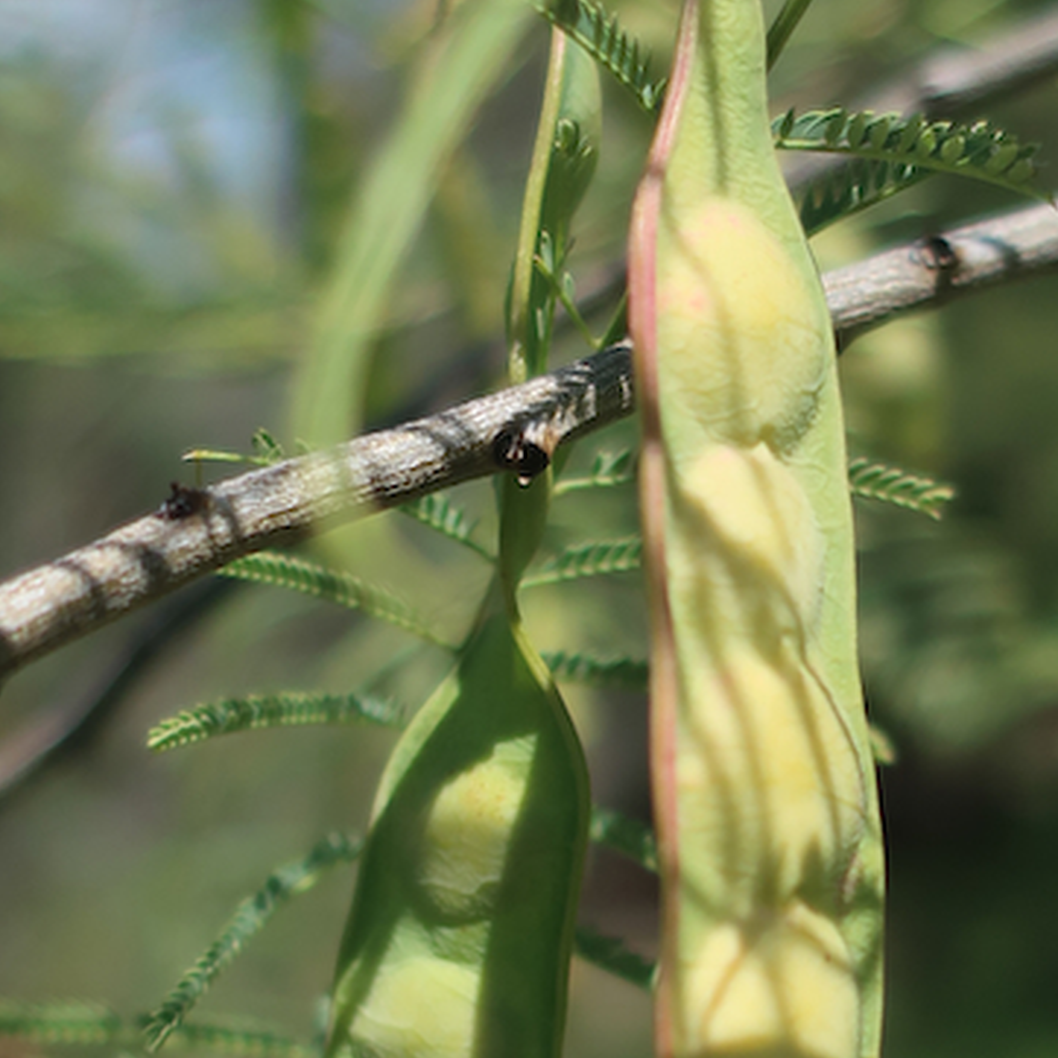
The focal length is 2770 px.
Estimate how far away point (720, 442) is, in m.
0.15
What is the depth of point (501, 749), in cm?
17.0
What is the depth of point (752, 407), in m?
0.15
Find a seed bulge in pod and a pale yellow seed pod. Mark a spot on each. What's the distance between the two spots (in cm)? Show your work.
Seed bulge in pod: at (737, 331), depth ~ 15.5 cm
Pale yellow seed pod: at (755, 732), depth ~ 15.1 cm
Difference in the image plane ~ 2.2 cm
Depth difference = 15.5 - 15.1 = 0.4 cm
Straight-line distance = sqrt(difference in the image plane**2 + depth difference**2) = sqrt(2.2**2 + 0.4**2) = 2.2 cm
